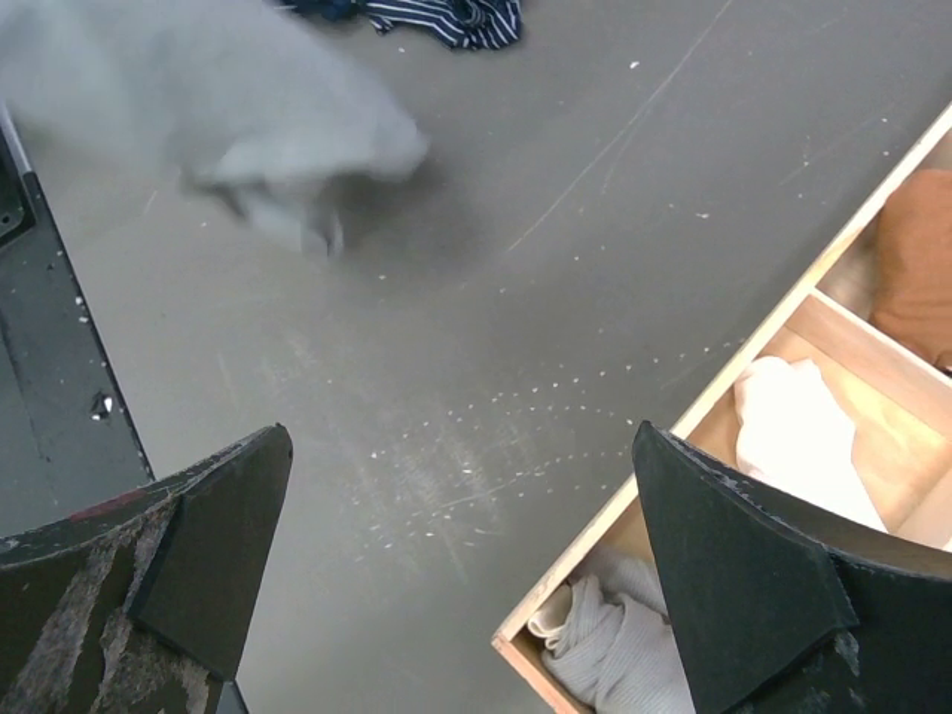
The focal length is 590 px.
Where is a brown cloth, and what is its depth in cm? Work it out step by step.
Location: (914, 234)
Edge pixels: (911, 176), (911, 350)
Size in pixels = 350 - 176 = 174 px
Real size ≈ 8.1 cm
Depth = focal length × real size / size in pixels = 590 × 8.1 / 174 = 27.5 cm
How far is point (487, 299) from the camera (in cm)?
35.4
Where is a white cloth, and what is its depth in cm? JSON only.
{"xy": [795, 442], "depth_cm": 27.1}
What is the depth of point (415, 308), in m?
0.361
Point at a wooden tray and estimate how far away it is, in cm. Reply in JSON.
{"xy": [897, 400], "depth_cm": 29.1}
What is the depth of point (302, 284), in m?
0.380
